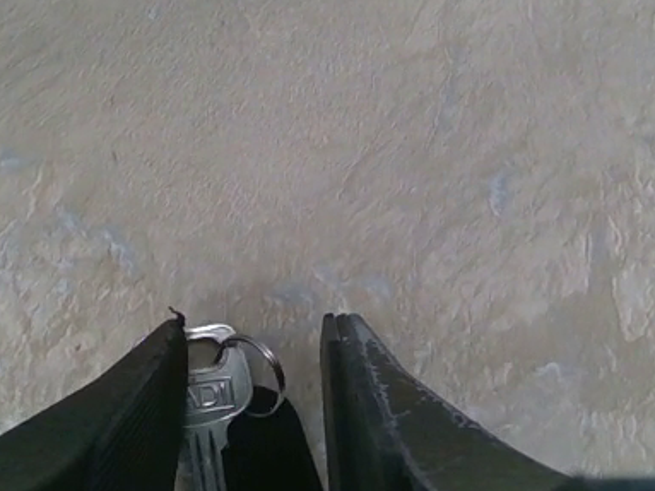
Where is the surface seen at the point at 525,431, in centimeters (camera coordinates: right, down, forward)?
(4.4, 4.1, 16.7)

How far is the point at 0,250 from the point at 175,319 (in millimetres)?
39

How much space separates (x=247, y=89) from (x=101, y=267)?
51 mm

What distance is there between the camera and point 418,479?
0.248 feet

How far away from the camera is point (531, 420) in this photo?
0.167 meters

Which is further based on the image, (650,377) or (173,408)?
(650,377)

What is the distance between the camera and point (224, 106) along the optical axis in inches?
6.39

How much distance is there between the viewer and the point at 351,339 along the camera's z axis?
13.9 cm

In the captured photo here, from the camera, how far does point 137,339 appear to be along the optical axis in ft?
0.498

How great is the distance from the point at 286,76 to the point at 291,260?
4.2cm

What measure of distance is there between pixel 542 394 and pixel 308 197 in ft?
0.226

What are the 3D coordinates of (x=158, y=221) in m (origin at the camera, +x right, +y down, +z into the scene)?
(-0.036, -0.005, 0.155)

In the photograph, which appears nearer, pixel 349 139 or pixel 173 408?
pixel 173 408

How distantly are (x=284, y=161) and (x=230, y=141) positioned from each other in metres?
0.013

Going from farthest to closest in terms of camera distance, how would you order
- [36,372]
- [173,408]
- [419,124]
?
1. [419,124]
2. [36,372]
3. [173,408]

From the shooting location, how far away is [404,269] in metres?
0.165

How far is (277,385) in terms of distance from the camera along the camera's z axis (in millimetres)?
154

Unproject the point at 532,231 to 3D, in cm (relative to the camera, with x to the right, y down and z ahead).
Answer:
(4.8, -0.3, 17.3)

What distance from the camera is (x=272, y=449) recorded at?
15.0 centimetres

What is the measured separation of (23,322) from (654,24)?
168 mm

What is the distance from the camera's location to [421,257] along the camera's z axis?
167mm

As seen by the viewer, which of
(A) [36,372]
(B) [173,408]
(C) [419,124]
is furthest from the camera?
(C) [419,124]

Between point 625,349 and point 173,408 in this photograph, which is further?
point 625,349
